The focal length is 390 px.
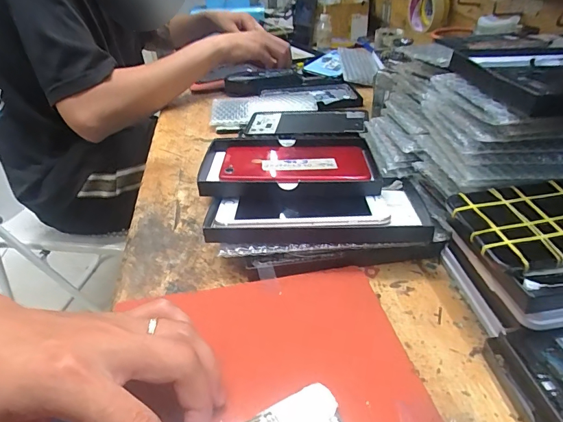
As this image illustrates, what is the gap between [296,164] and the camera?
16.22 inches

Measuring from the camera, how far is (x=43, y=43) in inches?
22.04

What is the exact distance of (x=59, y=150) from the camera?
0.70m

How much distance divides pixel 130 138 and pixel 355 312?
0.57 m

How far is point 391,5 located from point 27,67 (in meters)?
0.74

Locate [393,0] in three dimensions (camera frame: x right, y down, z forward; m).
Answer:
(0.243, -0.457, 0.845)

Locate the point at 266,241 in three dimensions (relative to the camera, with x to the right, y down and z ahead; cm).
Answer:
(-1.3, 2.5, 32.4)

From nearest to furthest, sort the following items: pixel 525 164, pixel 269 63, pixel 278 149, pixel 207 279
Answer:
pixel 525 164, pixel 207 279, pixel 278 149, pixel 269 63

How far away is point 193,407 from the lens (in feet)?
0.70

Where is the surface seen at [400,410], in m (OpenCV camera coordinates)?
(0.072, 0.121, 0.236)

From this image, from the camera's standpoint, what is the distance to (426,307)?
304 mm

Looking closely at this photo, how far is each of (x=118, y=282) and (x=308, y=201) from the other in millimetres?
185

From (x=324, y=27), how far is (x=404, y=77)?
532 mm

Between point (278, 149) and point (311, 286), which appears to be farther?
point (278, 149)

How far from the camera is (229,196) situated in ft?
1.24

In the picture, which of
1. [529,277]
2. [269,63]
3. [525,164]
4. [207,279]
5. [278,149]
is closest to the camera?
[529,277]

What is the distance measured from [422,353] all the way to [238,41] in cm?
59.3

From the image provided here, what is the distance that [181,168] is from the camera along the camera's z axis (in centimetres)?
49.7

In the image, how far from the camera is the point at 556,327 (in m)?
0.23

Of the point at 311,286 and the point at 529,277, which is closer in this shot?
the point at 529,277

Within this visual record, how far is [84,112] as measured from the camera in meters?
0.60

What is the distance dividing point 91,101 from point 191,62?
172mm
